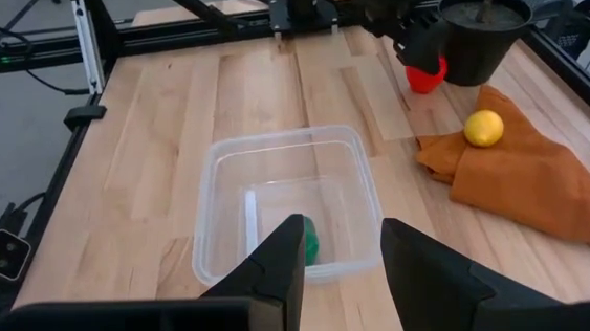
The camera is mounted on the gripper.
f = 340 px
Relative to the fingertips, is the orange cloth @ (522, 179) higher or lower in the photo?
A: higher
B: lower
A: higher
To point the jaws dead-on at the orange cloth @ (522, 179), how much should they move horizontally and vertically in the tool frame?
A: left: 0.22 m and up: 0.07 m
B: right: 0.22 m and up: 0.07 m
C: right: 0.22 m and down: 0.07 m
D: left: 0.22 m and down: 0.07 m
C: right: 0.22 m and down: 0.07 m
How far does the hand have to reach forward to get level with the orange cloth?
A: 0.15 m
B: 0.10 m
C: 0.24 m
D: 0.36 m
C: 0.24 m
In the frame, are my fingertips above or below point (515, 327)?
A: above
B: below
A: above
